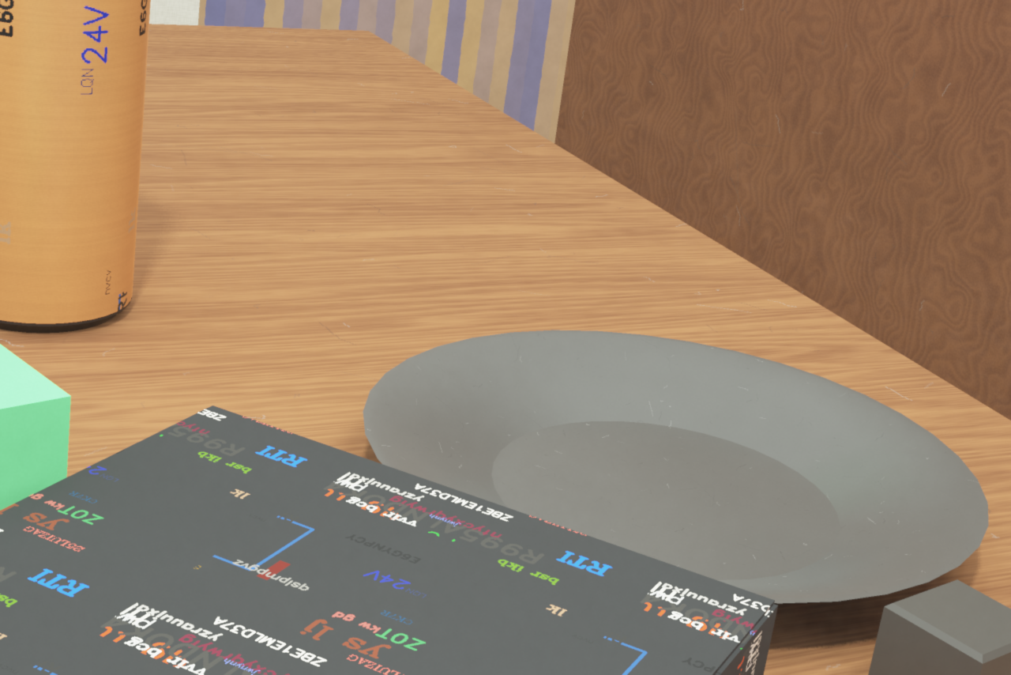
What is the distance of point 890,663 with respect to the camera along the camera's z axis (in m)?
0.45

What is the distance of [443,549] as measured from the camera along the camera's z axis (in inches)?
16.66

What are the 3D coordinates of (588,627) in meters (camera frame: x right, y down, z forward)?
(0.018, 0.064, 0.398)

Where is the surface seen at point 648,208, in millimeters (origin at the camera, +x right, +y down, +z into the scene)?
(67, -60, 841)

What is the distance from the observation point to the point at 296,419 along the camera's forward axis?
565mm

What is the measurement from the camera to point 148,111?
883 mm

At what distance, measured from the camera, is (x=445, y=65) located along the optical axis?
3445 millimetres

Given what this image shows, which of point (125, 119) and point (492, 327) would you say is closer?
point (125, 119)

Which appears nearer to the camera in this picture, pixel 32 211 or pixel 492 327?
pixel 32 211

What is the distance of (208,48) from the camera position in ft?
3.38

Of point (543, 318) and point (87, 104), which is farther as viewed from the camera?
point (543, 318)

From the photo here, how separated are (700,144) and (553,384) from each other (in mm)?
520

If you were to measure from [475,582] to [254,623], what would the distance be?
0.181 feet

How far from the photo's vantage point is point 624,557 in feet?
1.42

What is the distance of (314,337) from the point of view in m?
0.63

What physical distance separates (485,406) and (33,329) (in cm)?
15.6

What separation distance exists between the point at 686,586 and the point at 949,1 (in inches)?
21.36

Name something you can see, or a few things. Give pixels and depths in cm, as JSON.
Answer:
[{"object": "plate", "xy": [686, 458], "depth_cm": 56.6}]
